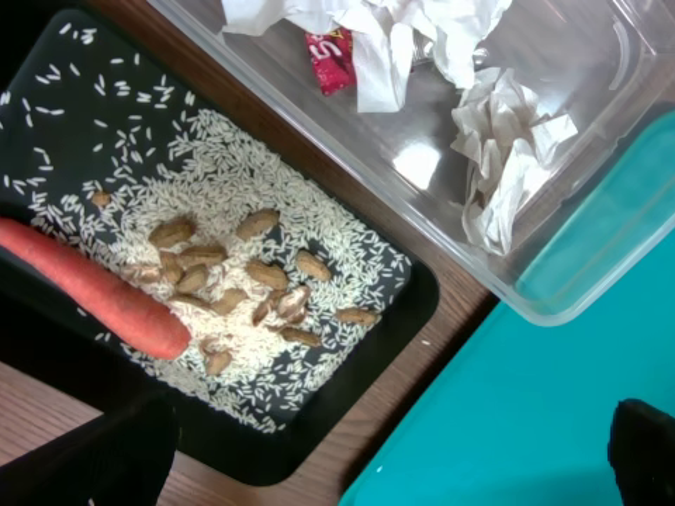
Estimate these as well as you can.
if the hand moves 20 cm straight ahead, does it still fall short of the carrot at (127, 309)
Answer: No.
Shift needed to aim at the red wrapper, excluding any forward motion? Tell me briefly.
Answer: Approximately 3.2 cm left and 6.5 cm up.
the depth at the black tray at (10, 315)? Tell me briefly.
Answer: Looks like 27.1 cm.
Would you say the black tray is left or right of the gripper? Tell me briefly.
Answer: Left, that's it.
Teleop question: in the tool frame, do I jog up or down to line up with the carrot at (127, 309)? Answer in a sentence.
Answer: The gripper should go down.
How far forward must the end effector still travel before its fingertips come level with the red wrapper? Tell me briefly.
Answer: Approx. 17.6 cm.
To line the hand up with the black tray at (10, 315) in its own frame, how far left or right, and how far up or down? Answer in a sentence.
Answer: You'd move 23.0 cm left and 8.0 cm down.
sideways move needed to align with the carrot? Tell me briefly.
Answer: About 15.8 cm left, I think.
